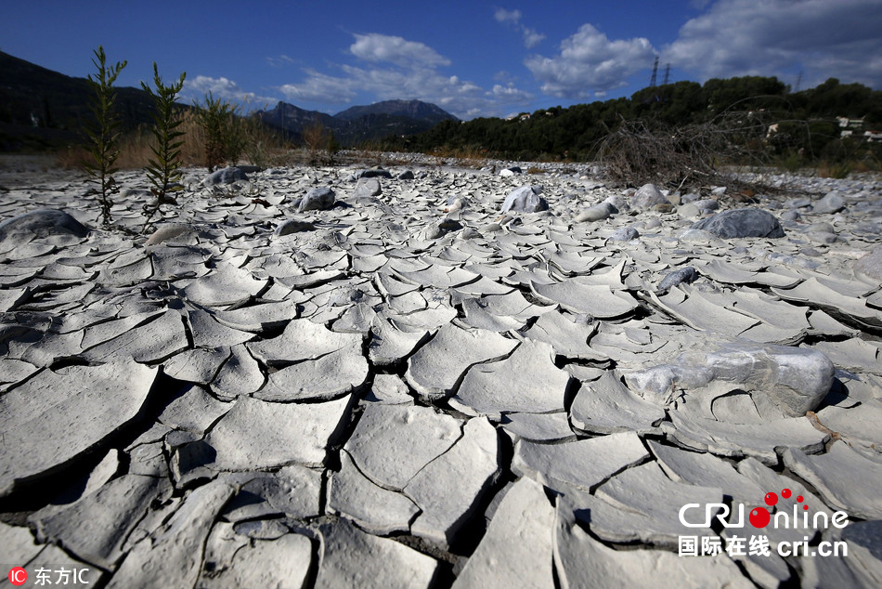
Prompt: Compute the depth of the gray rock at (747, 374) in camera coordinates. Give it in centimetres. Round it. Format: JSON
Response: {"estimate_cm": 60}

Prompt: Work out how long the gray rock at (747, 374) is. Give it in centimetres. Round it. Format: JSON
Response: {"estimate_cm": 26}

